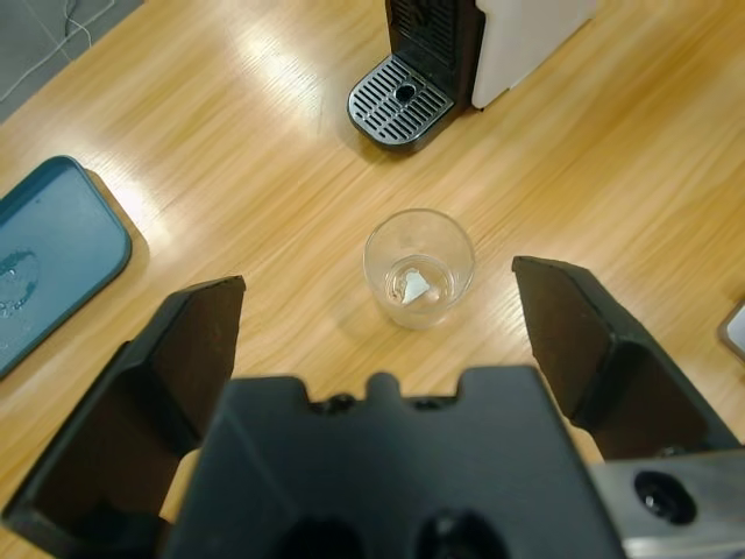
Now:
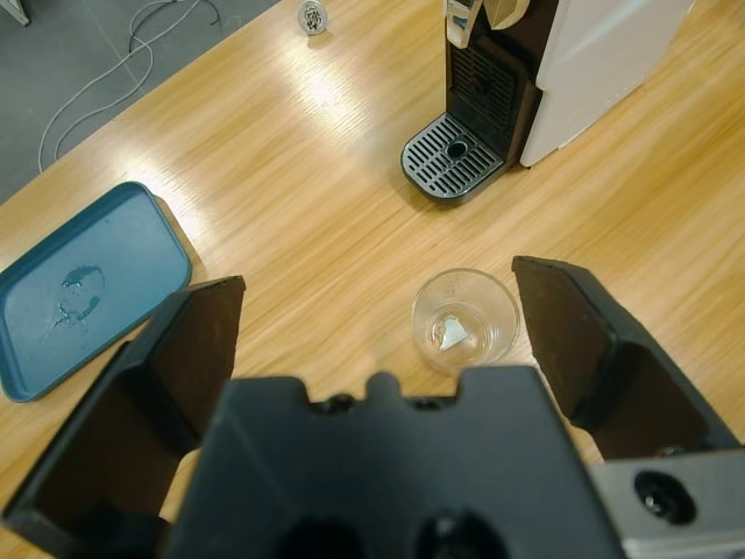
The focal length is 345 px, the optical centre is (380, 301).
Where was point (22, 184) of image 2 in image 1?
out of view
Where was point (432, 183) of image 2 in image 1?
[382, 130]
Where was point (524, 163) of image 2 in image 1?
[476, 105]
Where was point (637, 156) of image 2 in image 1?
[589, 92]
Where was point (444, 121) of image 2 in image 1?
[389, 63]
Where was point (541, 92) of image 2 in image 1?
[484, 15]
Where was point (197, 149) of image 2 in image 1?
[128, 115]
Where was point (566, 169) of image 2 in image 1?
[519, 109]
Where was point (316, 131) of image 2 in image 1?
[255, 85]
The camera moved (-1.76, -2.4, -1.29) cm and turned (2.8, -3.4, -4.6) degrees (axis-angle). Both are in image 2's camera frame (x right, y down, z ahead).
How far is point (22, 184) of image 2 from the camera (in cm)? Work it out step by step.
Match in image 1: out of view, so can't triangulate
Depth by eye ≈ 150.6 cm
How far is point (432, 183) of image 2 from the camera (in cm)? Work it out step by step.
Match in image 1: (382, 130)
Lens distortion: small
Without the rotation = (382, 130) rotated by (-2.8, 3.4, 4.6) degrees = (415, 152)
Shift in y = 152 - 183 = -31 px
Pixels from centre = 152 - 301 = -149 px
Depth = (focal length * move down - pixels from centre * move ahead) / shift = (345 * (-2.4) - (-149) * (-1.29)) / (-31) = (-828 - 192.21) / (-31) = -1020.21 / (-31) = 32.9 cm
